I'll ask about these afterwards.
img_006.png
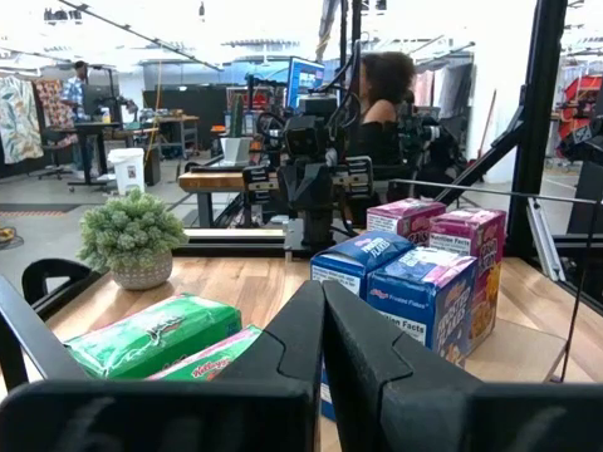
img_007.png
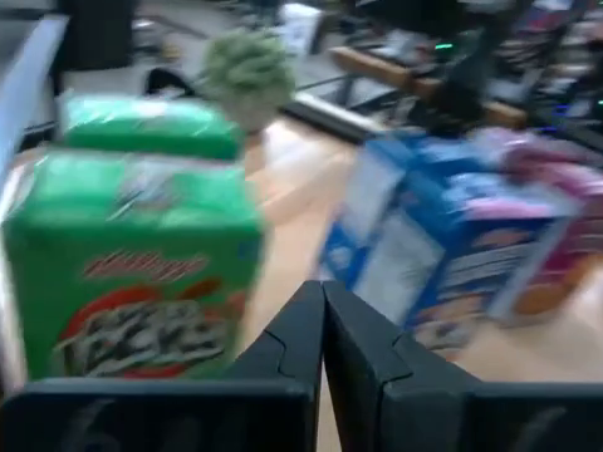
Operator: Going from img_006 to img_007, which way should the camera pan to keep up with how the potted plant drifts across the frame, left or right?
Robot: Right
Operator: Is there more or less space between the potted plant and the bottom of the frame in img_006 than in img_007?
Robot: Less
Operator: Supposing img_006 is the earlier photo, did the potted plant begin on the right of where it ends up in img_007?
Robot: No
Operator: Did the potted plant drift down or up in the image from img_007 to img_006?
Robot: Down
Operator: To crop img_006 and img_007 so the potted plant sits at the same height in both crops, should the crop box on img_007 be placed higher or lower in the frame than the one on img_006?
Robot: Higher
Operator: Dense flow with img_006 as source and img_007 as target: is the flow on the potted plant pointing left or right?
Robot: Right
